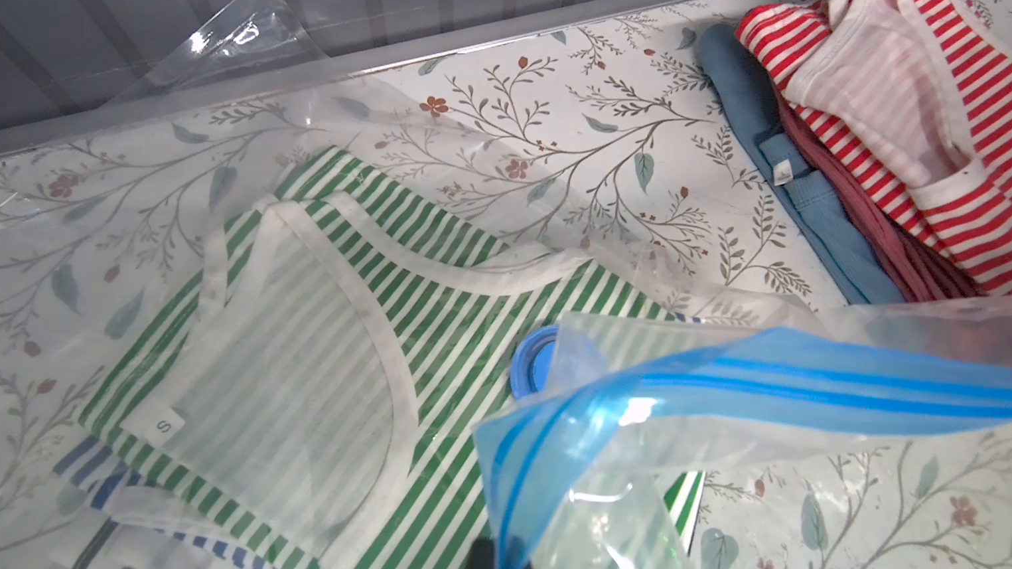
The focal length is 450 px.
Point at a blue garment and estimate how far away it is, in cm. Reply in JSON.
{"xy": [807, 196], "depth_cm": 29.3}
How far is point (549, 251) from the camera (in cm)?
26.5
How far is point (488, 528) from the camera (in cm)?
21.6
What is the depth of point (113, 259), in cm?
26.2
